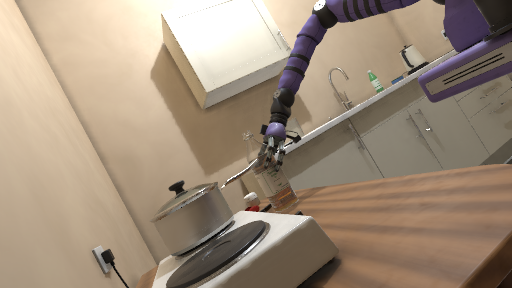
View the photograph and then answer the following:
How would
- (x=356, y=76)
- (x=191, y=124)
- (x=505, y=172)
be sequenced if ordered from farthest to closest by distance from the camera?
1. (x=356, y=76)
2. (x=191, y=124)
3. (x=505, y=172)

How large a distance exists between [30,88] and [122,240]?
748mm

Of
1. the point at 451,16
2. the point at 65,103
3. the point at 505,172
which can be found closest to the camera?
the point at 505,172

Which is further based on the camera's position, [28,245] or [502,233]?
[28,245]

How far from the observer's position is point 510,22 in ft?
1.68

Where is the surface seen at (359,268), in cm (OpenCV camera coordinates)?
(12.8, 15.4, 34.5)

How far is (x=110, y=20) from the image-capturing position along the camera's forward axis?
2011 millimetres

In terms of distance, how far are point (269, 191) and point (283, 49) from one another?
1374 mm

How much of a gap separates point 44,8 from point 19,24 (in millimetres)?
395

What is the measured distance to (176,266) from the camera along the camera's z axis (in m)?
0.56

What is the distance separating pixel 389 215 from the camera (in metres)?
0.44

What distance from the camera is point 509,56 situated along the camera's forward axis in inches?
21.01

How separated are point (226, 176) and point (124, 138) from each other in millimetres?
735

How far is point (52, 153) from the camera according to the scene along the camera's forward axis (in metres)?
0.98

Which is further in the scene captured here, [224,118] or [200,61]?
[224,118]

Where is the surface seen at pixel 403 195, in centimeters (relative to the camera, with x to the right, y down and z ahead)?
(25.6, 8.9, 48.4)

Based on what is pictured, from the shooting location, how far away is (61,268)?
0.63 meters

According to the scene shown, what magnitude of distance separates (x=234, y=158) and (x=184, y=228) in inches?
57.26

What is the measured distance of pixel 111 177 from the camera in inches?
70.84

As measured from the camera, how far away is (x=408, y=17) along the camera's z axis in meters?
2.61

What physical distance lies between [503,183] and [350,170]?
4.222 ft

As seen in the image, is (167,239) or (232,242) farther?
(167,239)

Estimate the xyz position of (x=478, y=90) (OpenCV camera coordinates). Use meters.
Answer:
(1.625, -0.391, 2.035)
